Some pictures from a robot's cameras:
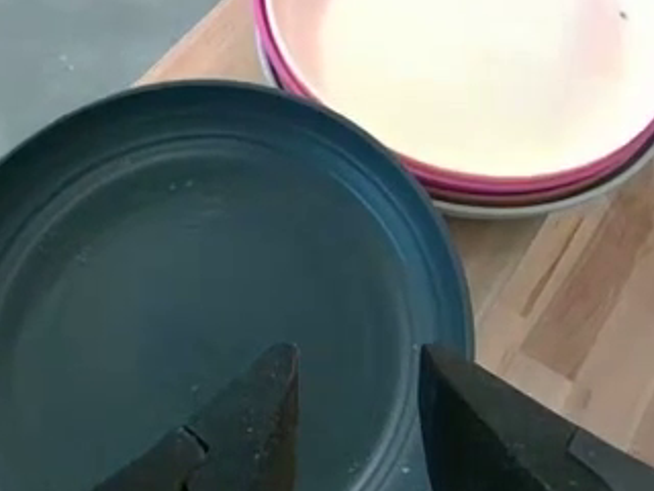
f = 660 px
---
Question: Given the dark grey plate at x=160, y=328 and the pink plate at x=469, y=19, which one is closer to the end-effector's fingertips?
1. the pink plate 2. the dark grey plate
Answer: 2.

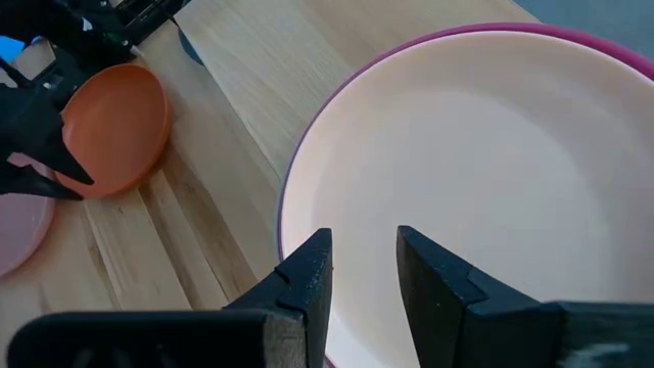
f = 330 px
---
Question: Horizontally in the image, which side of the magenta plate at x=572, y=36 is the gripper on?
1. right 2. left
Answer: 2.

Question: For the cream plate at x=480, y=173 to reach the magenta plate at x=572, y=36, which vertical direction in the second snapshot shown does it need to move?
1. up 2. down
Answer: 1.

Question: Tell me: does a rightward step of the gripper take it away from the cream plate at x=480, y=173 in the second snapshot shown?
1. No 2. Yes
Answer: 1.

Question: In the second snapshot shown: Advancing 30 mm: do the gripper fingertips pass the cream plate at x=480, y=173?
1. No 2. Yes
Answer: 1.

